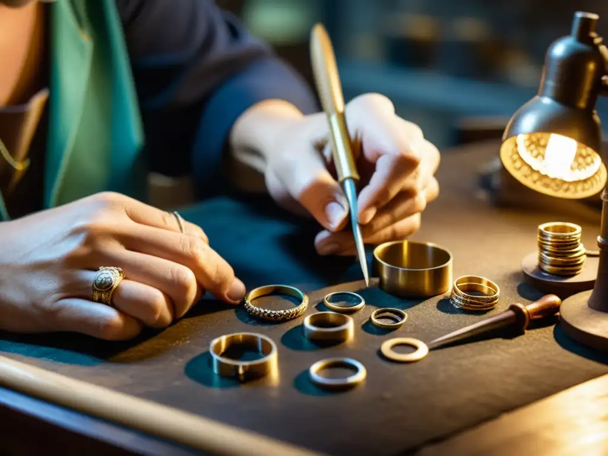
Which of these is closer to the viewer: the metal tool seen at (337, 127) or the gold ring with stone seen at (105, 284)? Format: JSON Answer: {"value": "gold ring with stone"}
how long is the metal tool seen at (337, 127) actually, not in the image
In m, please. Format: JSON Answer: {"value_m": 0.16}
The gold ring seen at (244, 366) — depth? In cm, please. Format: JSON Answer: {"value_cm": 52}
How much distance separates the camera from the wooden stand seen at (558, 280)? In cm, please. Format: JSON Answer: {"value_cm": 60}
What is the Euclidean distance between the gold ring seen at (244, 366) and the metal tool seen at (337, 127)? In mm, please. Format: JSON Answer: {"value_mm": 201}
